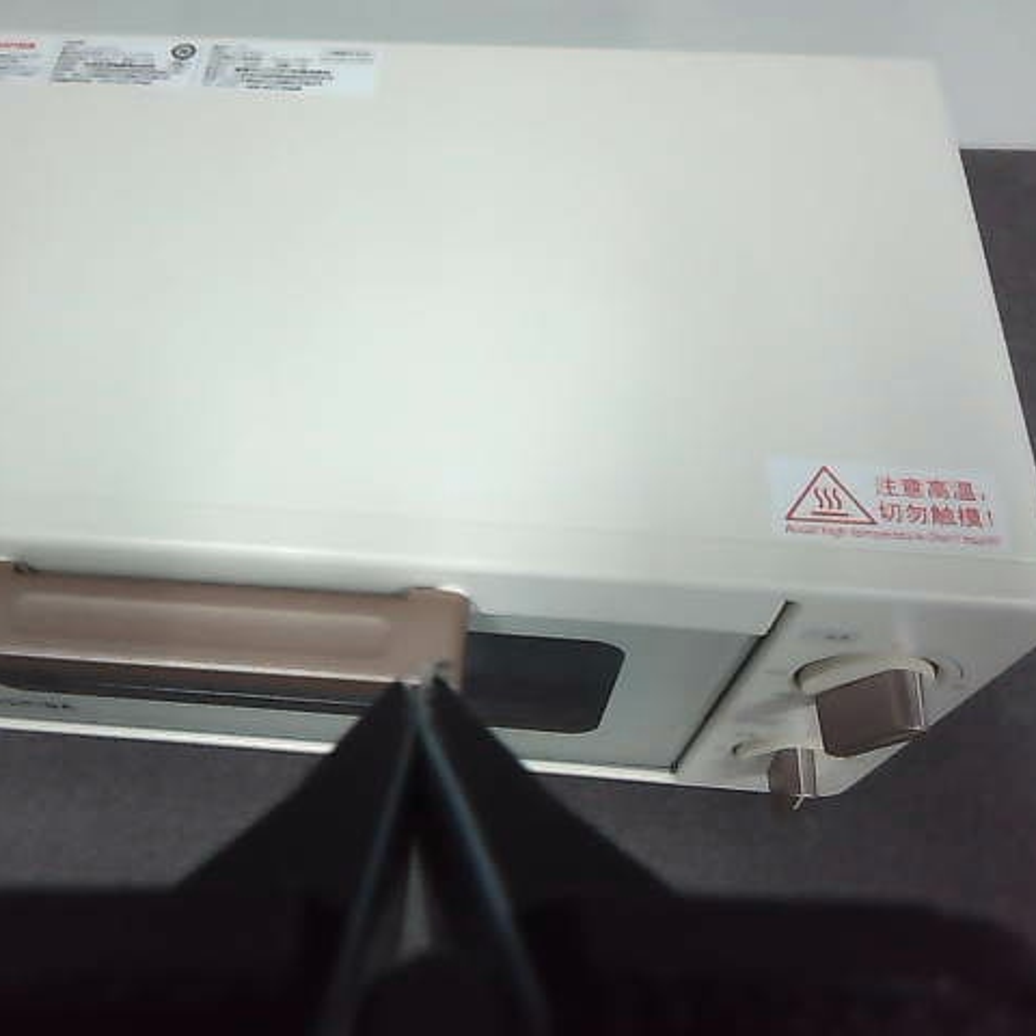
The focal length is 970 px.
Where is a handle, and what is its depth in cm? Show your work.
Pixel: (188, 635)
Edges: (198, 687), (205, 584)
Size in the image = sqrt((205 - 198)^2 + (687 - 584)^2) = 103 px
Physical size: about 2.6 cm
Distance = focal length * physical size / size in the image = 970 * 2.6 / 103 = 24.5 cm
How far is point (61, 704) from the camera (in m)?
0.374
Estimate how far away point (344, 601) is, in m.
0.248
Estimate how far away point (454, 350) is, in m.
0.270
